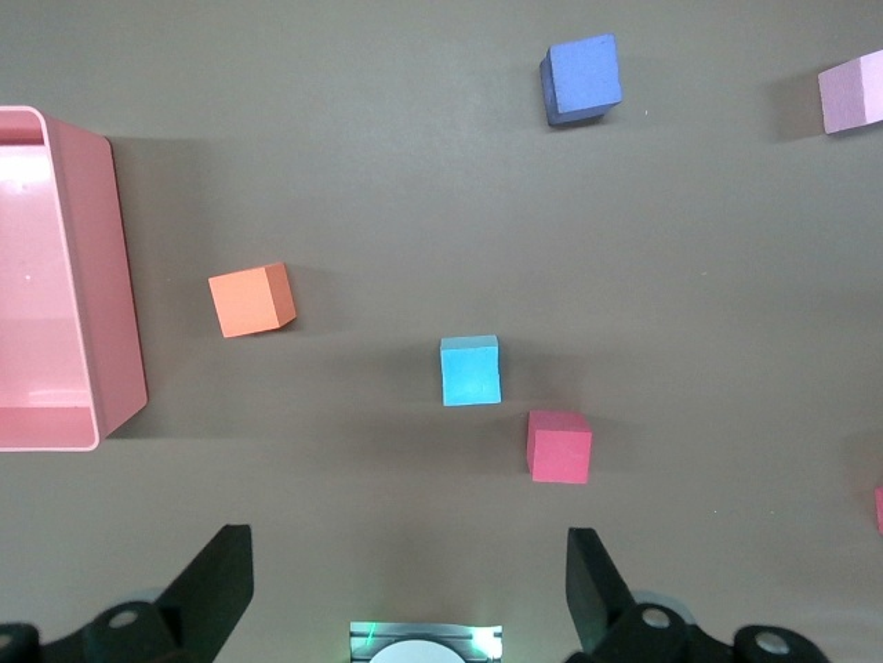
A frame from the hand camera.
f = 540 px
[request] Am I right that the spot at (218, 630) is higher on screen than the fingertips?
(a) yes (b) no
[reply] (b)
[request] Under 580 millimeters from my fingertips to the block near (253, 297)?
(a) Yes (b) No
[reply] (a)
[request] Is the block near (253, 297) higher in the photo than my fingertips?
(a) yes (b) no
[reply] (a)
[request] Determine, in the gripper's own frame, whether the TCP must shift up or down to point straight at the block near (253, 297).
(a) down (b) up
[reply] (b)
